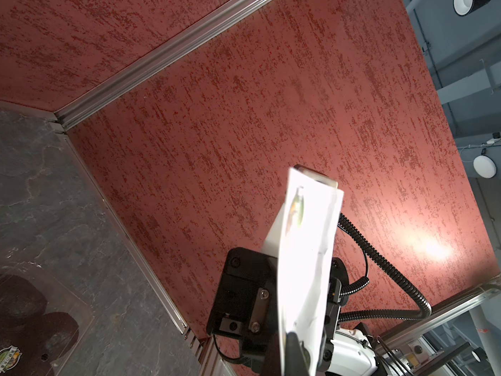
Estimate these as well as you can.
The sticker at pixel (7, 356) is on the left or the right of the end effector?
Going by the photo, left.

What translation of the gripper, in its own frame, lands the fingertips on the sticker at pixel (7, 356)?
Move 299 mm to the left, 162 mm down and 101 mm forward.

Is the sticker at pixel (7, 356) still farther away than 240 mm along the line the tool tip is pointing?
Nope.

